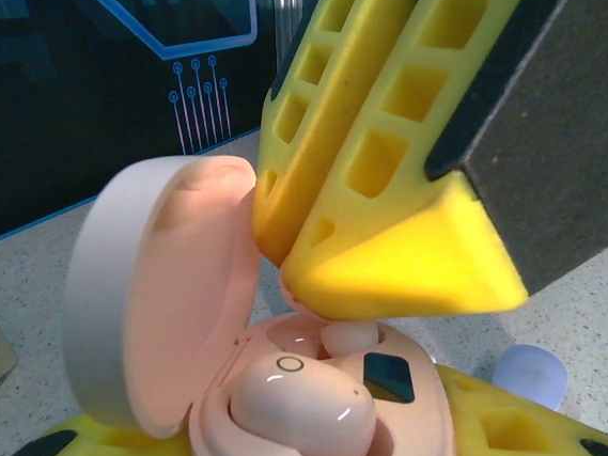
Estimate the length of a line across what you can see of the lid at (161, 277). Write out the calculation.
True span: about 3.4 cm
Edge pixels: (137, 427), (182, 156)
Apparent span = sqrt((182 - 137)^2 + (427 - 156)^2) = 275 px
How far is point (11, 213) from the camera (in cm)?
48.9
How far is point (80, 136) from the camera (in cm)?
53.3
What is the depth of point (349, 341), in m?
0.082
